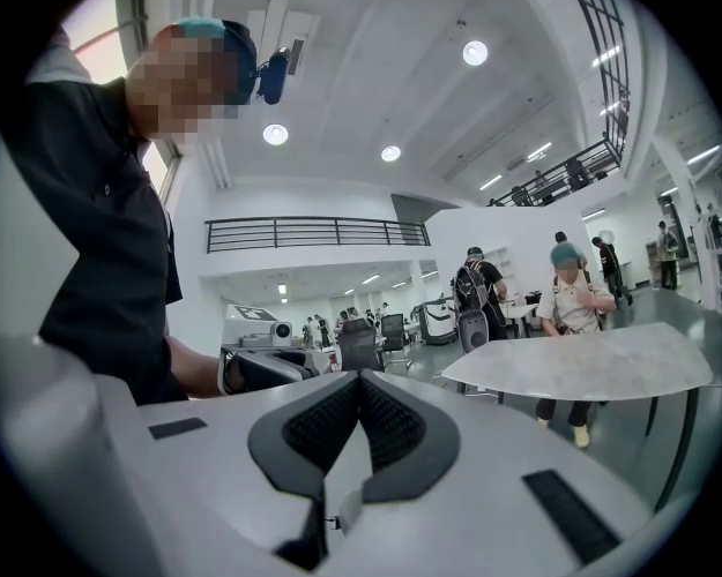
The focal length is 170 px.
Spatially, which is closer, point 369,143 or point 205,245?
point 205,245

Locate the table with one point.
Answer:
[583, 358]

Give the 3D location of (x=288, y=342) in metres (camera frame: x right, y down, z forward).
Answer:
(-0.097, 0.072, 0.219)

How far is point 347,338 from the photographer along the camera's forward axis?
2.154 meters

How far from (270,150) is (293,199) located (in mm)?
1246

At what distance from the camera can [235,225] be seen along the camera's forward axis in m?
3.189

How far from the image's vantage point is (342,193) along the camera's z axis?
4304 mm

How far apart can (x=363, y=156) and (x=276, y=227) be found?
2826mm

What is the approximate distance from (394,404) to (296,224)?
4.192 metres

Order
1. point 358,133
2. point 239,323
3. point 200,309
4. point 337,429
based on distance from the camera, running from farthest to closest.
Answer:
point 358,133 > point 200,309 > point 239,323 > point 337,429

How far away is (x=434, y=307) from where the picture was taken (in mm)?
3958

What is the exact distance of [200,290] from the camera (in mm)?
2689

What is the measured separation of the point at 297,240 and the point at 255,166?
2.138m

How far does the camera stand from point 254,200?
3.424 metres

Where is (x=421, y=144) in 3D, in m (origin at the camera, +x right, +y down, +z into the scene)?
(1.600, -3.846, 3.736)

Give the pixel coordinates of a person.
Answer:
(572,300)

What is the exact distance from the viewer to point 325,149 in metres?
3.402

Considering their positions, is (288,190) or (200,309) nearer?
(200,309)

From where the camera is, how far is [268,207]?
351.4cm
